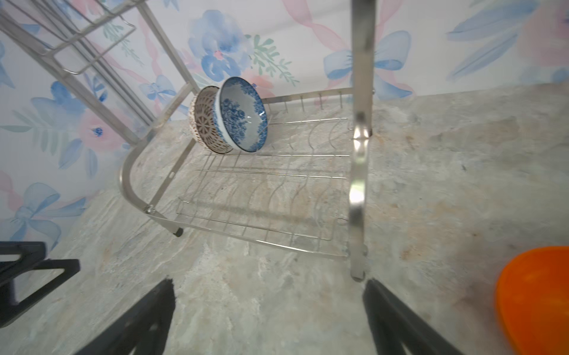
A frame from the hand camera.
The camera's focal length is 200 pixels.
How far left or right, up or down, and forward or back must the fingertips move to reach the white lattice bowl at column 202, row 126? Report lengths in millimeters. Reply in plain English.
Shift 119 mm left, 11 mm up and 271 mm forward.
How far left or right, up or down, and forward or back must the fingertips move to reach the blue floral bowl at column 240, row 119? Report lengths in millimeters. Reply in plain English.
Shift 62 mm left, 14 mm up and 315 mm forward.
The dish rack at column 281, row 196 sideways from the fingers: how far? Report lengths in millimeters. Reply in plain English.
Just about 14 mm right.
What is the forward (approach-axis) distance from the jaw tips to the dish rack? Report lengths in millimeters. Reply in plain English.
Around 237 mm forward.
